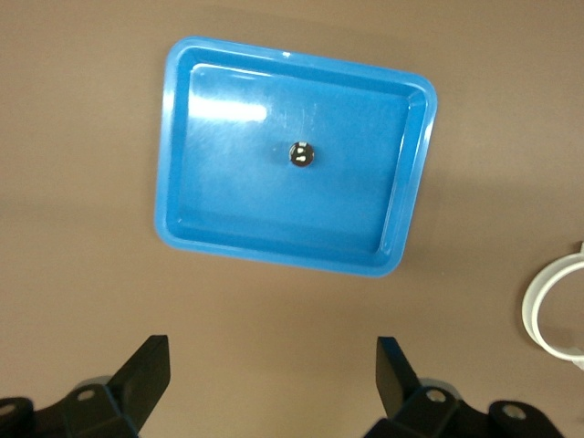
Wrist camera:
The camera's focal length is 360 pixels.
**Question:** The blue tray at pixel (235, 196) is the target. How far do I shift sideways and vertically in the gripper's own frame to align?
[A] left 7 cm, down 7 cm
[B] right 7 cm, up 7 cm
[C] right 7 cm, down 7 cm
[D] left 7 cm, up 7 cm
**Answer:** D

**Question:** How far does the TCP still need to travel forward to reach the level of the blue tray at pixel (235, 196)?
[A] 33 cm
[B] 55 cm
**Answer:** A

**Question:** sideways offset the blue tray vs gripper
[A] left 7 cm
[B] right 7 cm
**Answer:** A

